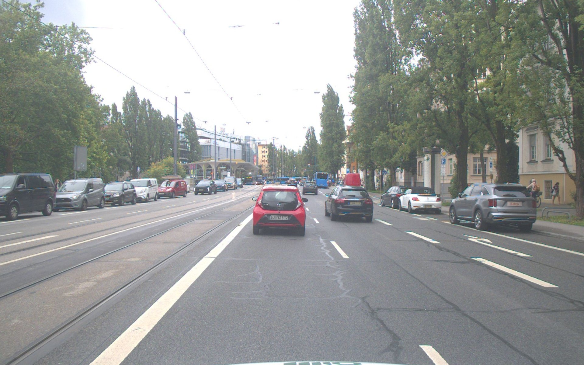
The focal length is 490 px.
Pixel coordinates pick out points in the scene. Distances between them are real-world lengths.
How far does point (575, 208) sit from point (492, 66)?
815 centimetres

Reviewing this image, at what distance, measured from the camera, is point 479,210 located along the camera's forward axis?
1822 cm

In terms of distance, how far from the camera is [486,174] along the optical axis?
60220 mm

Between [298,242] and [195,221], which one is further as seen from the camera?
[195,221]

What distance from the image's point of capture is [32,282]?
7420 millimetres

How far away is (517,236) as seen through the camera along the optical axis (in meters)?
15.8

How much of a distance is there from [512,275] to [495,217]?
918cm

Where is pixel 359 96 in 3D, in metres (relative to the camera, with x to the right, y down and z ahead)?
(7.88, -10.01, 62.30)

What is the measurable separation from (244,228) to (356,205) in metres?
5.34

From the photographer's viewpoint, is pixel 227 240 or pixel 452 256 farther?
pixel 227 240

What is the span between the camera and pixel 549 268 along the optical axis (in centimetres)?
951

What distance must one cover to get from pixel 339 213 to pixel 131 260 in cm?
1164

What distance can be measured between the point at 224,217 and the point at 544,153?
26.1 metres

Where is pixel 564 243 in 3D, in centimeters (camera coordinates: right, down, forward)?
(759, 173, 1392)

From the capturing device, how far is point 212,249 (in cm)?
1128

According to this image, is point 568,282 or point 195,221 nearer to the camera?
point 568,282

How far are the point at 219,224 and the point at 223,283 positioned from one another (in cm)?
1100

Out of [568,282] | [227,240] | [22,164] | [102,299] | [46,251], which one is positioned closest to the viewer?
[102,299]

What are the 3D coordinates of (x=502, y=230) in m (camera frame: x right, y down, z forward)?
(7.47, 1.77, 17.87)

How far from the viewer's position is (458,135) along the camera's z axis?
37.4 m

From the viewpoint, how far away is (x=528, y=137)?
38590 millimetres

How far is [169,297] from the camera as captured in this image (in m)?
6.53

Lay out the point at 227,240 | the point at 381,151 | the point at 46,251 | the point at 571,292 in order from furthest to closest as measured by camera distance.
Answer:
the point at 381,151 > the point at 227,240 > the point at 46,251 > the point at 571,292
